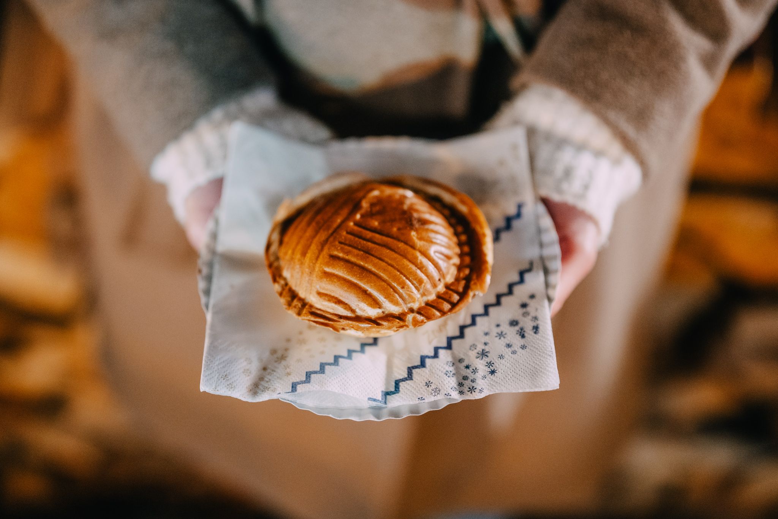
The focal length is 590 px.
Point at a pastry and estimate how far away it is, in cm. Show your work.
Pixel: (377, 253)
Edges: (265, 257), (491, 248)
Span in pixels = sqrt((491 - 265)**2 + (257 - 248)**2) = 226 px
True span ~ 10.3 cm
Distance = focal length * true span / span in pixels = 590 * 10.3 / 226 = 26.9 cm
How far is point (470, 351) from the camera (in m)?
0.259
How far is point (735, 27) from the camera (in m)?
0.280
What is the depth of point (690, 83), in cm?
28.4
